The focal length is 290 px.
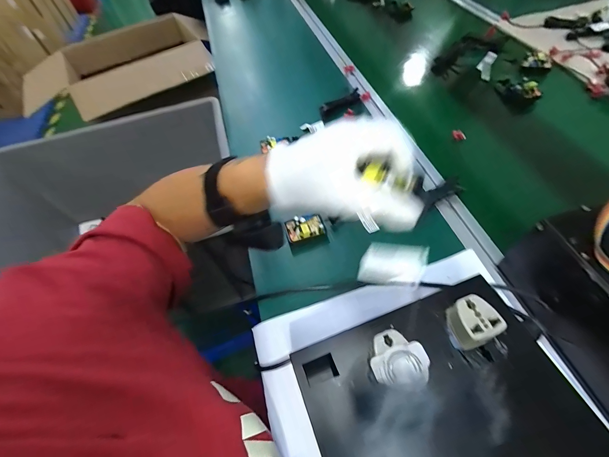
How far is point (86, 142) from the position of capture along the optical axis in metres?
0.675

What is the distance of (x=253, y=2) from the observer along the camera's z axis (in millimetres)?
1058

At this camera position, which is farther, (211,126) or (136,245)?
(211,126)

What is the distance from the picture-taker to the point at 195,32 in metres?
1.213

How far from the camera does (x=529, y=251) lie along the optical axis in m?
0.358

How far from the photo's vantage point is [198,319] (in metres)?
0.684

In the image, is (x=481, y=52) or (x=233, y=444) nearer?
(x=233, y=444)

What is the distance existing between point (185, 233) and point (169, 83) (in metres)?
1.110

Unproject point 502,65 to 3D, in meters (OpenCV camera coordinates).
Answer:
(0.454, -0.374, 0.663)

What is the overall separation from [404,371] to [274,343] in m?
0.175

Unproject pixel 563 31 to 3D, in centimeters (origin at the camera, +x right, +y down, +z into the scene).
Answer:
(63.5, -48.2, 70.9)

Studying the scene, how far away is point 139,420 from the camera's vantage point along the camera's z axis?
19.5 cm

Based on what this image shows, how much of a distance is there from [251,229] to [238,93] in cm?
116.6

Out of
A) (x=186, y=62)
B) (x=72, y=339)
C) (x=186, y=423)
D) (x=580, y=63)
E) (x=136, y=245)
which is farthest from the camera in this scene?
(x=186, y=62)

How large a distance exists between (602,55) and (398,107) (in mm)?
1036

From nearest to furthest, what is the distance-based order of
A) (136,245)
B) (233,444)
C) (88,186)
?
(233,444), (136,245), (88,186)

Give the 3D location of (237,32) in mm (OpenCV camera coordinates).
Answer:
(-244, -710, 1049)

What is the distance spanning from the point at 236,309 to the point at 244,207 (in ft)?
1.577

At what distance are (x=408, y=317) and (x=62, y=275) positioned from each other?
12.19 inches

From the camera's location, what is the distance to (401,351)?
248 mm

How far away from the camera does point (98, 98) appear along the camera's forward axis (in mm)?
1216

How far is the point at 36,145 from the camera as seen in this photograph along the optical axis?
25.98 inches

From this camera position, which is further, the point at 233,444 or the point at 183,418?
the point at 233,444
